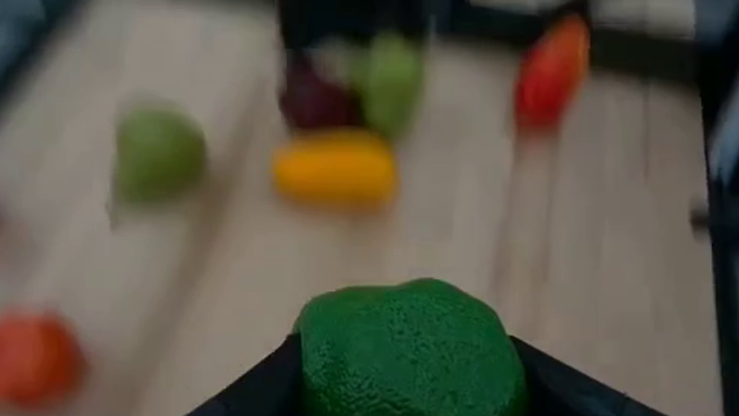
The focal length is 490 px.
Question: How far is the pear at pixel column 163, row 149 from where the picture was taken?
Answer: Close to 41.8 centimeters.

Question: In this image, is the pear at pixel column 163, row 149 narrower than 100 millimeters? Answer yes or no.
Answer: yes

